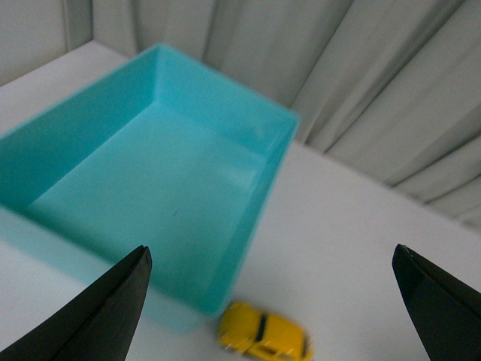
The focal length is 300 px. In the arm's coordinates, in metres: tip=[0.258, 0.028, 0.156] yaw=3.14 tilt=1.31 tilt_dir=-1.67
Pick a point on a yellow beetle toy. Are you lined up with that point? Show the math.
Yellow beetle toy: pixel (264, 341)
Where the gripper would land if lowered straight down: below the image
Offset right in the image ≈ 0.091 m
Offset up in the image ≈ 0.035 m
Image right, in the arm's axes = (cos(yaw), sin(yaw)) = (cos(3.14), sin(3.14)) = (-1.000, 0.002)
Image up, in the arm's axes = (-sin(yaw), cos(yaw)) = (-0.002, -1.000)
Move = offset right × image right + offset up × image up = 0.091 × (-1.000, 0.002) + 0.035 × (-0.002, -1.000) = (-0.091, -0.035) m
New position = tip + move = (0.258, 0.028) + (-0.091, -0.035) = (0.167, -0.007) m
Length of the move = √((-0.091)² + (-0.035)²) = 0.097 m
Lined up (within 0.02 m)? 0.097 ≥ 0.02, so no
